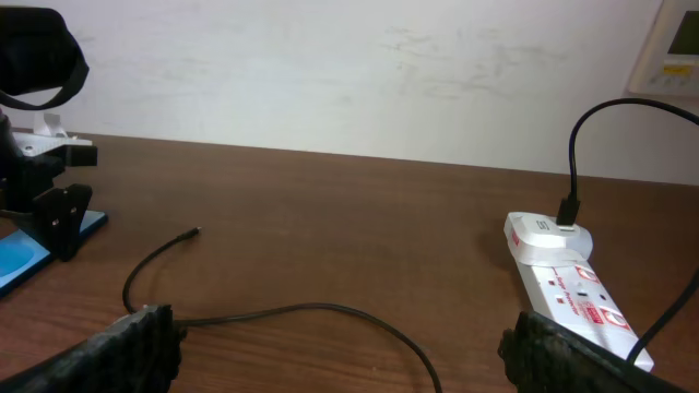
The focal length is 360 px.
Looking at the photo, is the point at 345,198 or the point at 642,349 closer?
the point at 642,349

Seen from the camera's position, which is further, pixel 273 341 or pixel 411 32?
pixel 411 32

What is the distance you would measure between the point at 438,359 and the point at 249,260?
0.210 m

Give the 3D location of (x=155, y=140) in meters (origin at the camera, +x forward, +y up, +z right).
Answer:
(0.669, 0.104, -0.362)

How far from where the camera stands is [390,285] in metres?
0.350

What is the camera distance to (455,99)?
1.854 ft

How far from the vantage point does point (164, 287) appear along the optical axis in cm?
33.7

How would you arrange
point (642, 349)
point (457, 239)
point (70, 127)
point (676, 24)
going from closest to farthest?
point (642, 349) < point (457, 239) < point (676, 24) < point (70, 127)

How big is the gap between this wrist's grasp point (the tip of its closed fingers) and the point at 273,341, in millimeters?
220

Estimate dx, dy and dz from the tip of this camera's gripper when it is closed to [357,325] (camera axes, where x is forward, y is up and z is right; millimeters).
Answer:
(210, -78, 10)

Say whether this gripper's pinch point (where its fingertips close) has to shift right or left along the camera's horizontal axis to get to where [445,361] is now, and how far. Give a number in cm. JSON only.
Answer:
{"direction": "right", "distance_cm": 7.8}

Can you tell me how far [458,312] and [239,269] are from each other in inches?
8.56

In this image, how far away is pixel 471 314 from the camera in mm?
321

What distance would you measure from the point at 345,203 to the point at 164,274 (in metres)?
0.236

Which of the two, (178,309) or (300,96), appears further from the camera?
(300,96)

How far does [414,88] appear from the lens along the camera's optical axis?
0.567m

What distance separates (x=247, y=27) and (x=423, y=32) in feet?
0.896

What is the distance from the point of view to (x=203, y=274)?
355 millimetres

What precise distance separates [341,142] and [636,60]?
45.3 cm

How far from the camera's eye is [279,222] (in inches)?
17.37

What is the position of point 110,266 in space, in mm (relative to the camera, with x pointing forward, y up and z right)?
(359, -73, -240)

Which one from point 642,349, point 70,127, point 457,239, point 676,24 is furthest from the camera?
point 70,127

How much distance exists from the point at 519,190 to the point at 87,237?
57.8 centimetres

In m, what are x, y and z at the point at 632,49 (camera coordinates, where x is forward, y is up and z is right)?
(0.497, 0.206, 0.406)

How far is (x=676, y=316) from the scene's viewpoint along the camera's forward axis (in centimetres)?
32.6

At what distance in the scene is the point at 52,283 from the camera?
1.103 ft

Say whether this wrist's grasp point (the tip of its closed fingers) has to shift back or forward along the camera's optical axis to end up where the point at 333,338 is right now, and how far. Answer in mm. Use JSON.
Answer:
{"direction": "forward", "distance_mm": 198}
